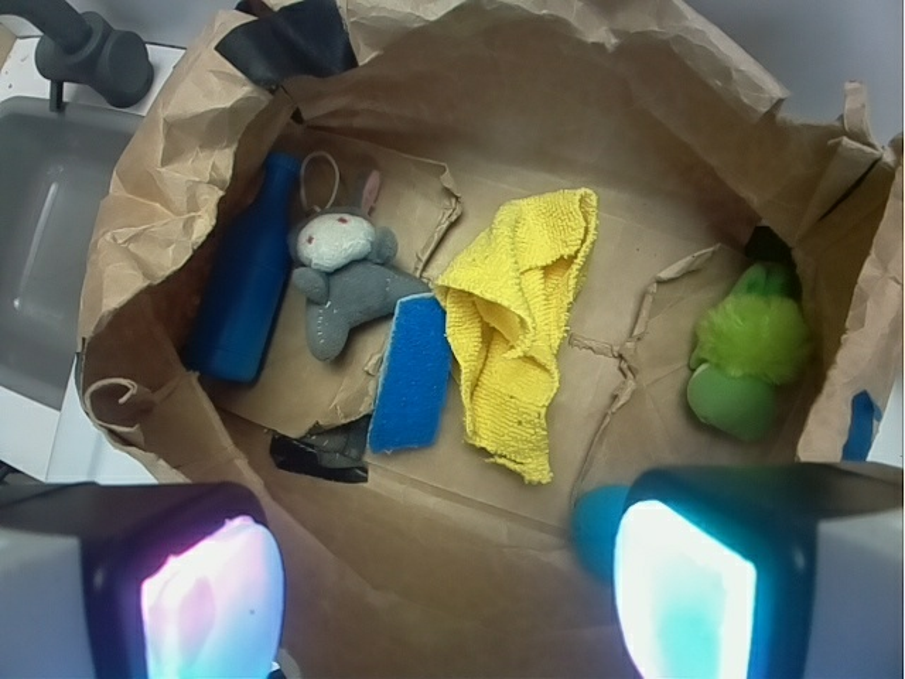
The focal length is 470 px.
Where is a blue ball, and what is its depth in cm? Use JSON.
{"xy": [597, 521], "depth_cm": 18.2}
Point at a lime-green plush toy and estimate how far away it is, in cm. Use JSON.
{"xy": [747, 354], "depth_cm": 18.8}
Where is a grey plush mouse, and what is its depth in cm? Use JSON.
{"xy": [340, 276], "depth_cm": 20.1}
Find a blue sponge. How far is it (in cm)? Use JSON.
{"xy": [415, 374], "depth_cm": 19.8}
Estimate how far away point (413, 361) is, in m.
0.197
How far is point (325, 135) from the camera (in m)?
0.239
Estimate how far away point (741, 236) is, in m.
0.218
